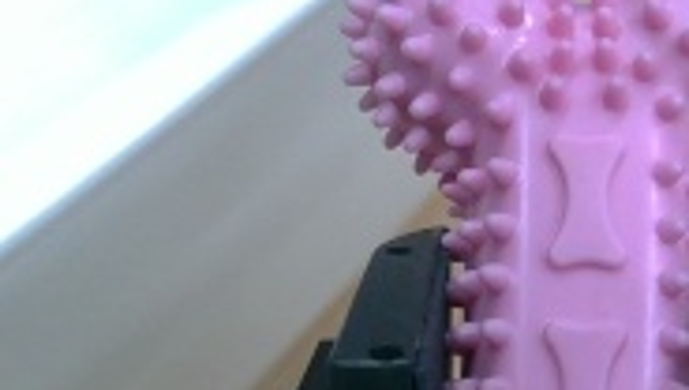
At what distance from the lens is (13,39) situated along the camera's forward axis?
0.340m

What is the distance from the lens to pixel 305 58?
0.562 ft

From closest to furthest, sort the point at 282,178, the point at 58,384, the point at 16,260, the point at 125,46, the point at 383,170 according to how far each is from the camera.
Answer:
1. the point at 16,260
2. the point at 58,384
3. the point at 282,178
4. the point at 383,170
5. the point at 125,46

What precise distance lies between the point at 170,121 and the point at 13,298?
0.038 meters

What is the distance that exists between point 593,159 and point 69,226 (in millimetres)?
96

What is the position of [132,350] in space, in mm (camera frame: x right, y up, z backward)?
(-45, -34, -187)

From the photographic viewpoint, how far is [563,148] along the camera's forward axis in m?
0.077

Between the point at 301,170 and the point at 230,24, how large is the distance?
0.561 ft

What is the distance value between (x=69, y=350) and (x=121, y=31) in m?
0.211

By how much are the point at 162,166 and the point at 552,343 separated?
0.099 meters

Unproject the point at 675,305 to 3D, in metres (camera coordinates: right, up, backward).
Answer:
(0.032, -0.011, -0.073)

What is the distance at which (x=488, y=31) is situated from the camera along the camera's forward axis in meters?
0.083

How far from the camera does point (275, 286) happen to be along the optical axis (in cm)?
23.1

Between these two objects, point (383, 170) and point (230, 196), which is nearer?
point (230, 196)

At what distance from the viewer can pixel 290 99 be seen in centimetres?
17.6

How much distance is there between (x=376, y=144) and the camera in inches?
9.09

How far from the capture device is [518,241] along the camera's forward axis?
7.6 cm

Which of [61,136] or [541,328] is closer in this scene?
[541,328]

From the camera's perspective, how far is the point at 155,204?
6.28 inches

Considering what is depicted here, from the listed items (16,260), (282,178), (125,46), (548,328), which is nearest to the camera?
(548,328)

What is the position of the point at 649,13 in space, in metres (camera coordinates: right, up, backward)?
(0.031, 0.019, -0.080)

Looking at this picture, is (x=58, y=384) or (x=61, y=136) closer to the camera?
(x=58, y=384)
